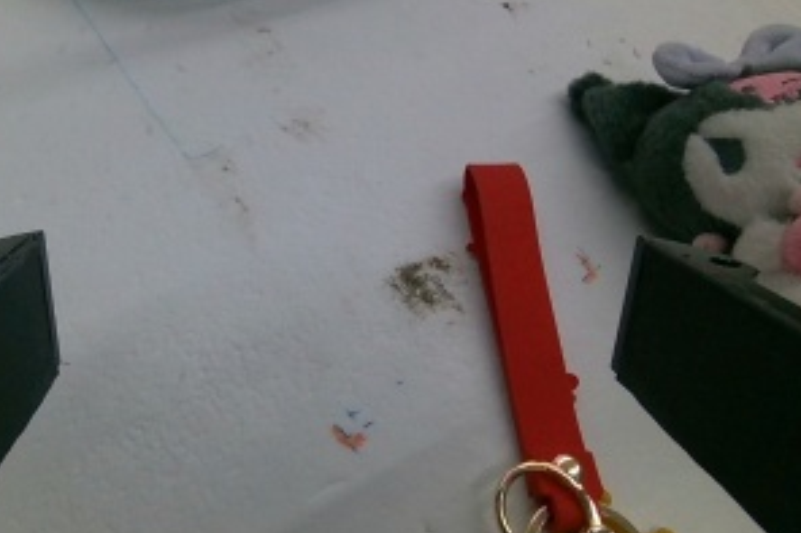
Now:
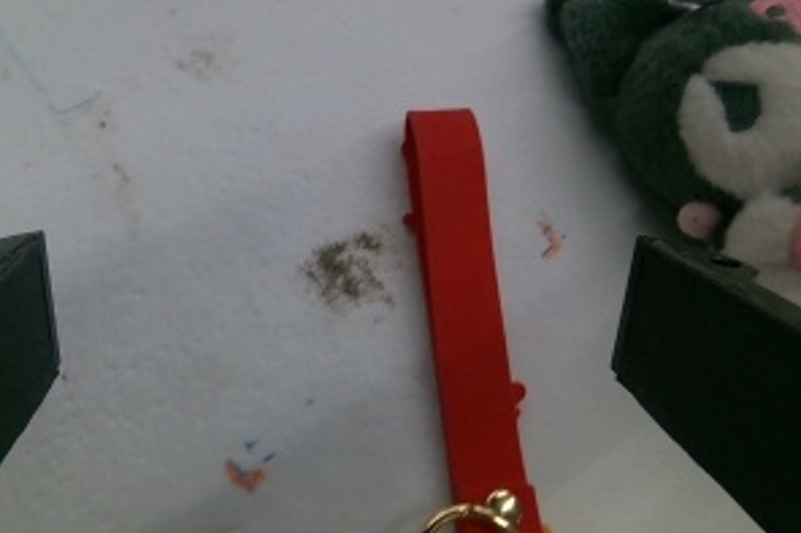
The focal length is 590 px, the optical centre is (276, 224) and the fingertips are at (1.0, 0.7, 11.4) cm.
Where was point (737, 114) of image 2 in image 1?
[728, 161]
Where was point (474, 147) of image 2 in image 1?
[523, 191]
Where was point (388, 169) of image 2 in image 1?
[452, 210]
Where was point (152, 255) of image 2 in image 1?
[268, 266]
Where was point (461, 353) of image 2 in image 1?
[522, 348]
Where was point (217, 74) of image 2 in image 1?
[313, 136]
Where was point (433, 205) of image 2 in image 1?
[493, 233]
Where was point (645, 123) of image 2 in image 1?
[657, 173]
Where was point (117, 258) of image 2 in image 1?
[240, 266]
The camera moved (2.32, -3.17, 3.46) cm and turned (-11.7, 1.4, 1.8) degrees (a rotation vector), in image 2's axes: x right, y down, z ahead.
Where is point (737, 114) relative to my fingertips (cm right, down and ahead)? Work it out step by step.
In image 1: (728, 161)
Lens distortion: small
With the camera's turn undone = (728, 161) rotated by (11.7, -1.4, -1.8) degrees = (721, 22)
Disparity in y = 22 - 114 = -92 px
Pixels from centre = 22 - 224 = -202 px
Depth = (focal length * move down - pixels from centre * move ahead) / disparity = (590 * (-3.17) - (-202) * 3.46) / (-92) = (-1870.3 - (-698.92)) / (-92) = -1171.38 / (-92) = 12.7 cm
Right of the camera ~ 10.1 cm
Down from the camera ~ -2.4 cm
Offset = (right, down, depth) - fingertips = (10.1, -2.4, 12.7) - (1.0, 0.7, 11.4) = (9.1, -3.1, 1.3) cm
Between the fingers? no
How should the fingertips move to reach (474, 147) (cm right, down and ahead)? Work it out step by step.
In image 1: (523, 191)
Lens distortion: small
With the camera's turn undone = (523, 191) rotated by (11.7, -1.4, -1.8) degrees = (511, 60)
Disparity in y = 60 - 147 = -87 px
Pixels from centre = 60 - 224 = -164 px
Depth = (focal length * move down - pixels from centre * move ahead) / disparity = (590 * (-3.17) - (-164) * 3.46) / (-87) = (-1870.3 - (-567.44)) / (-87) = -1302.86 / (-87) = 15.0 cm
Right of the camera = (x - centre x) * depth / focal length = (474 - 276) * 15.0 / 590 = 5.0 cm
Down from the camera = (y - centre y) * depth / focal length = (147 - 224) * 15.0 / 590 = -2.0 cm
Offset = (right, down, depth) - fingertips = (5.0, -2.0, 15.0) - (1.0, 0.7, 11.4) = (4.0, -2.7, 3.6) cm
Between the fingers? no
